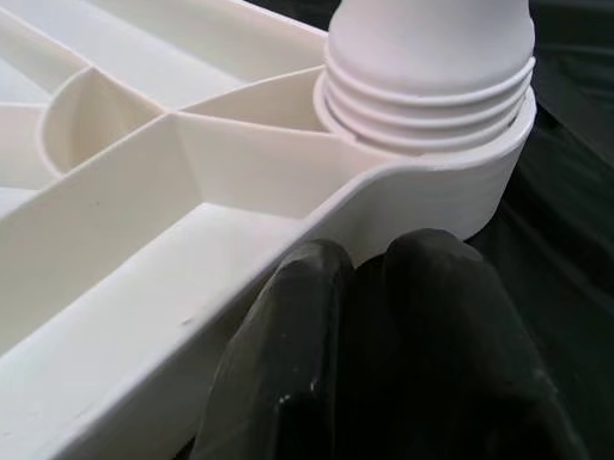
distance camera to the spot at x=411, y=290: 7.8 cm
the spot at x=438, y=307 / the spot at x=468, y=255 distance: 1.2 cm
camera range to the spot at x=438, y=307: 7.0 cm
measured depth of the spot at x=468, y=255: 7.7 cm
